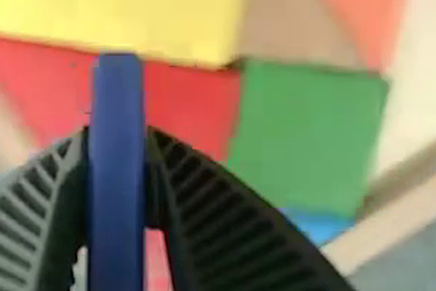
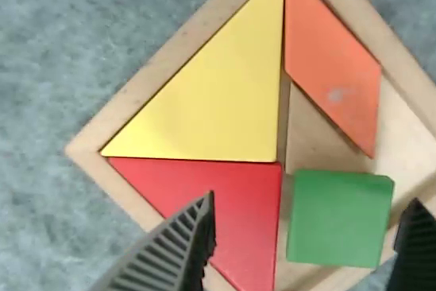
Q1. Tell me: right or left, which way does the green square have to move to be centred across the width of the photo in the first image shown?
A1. Left

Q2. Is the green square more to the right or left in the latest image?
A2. Right

